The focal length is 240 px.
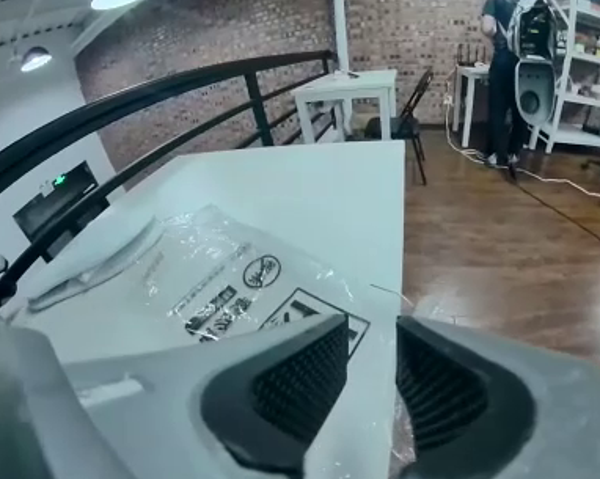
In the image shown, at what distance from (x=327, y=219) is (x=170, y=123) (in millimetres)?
4291

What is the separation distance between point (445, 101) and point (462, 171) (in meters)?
1.122

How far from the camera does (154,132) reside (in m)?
3.781

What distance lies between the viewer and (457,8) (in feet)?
4.160

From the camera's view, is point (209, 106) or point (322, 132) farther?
point (209, 106)

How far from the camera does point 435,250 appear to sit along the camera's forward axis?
1.112 meters

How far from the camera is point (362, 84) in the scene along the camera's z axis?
1.086 metres

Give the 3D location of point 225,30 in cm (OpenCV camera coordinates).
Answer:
(-108.9, -243.3, 229.2)

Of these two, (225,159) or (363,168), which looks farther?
(225,159)

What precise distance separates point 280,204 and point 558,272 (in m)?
1.352

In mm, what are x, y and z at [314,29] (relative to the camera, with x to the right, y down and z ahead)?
(15, -2232, 1982)

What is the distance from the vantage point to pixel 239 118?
307.7cm

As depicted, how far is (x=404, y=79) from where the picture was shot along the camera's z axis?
1.989 meters

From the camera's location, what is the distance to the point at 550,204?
0.995 meters

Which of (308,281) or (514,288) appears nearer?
(308,281)

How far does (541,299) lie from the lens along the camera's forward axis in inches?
28.16

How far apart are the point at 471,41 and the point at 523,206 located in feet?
6.074

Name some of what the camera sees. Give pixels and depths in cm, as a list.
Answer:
- person [509, 60]: 87.6 cm
